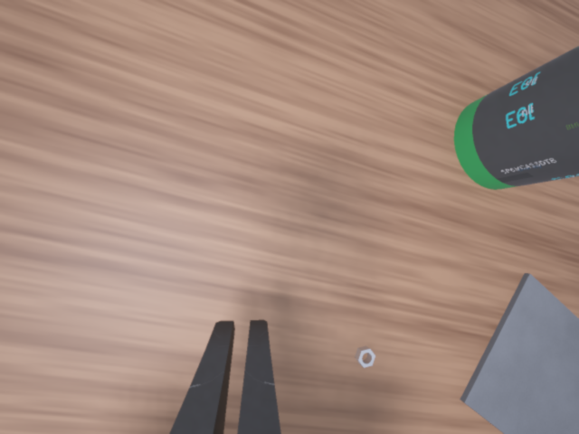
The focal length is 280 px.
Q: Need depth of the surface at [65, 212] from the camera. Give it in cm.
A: 13.8 cm
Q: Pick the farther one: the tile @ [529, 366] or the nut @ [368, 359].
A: the tile
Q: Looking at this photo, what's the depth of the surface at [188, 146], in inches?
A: 6.1 in
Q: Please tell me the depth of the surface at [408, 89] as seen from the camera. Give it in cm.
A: 19.3 cm
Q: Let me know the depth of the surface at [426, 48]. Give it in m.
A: 0.199 m
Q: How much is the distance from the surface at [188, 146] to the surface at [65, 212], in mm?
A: 67 mm
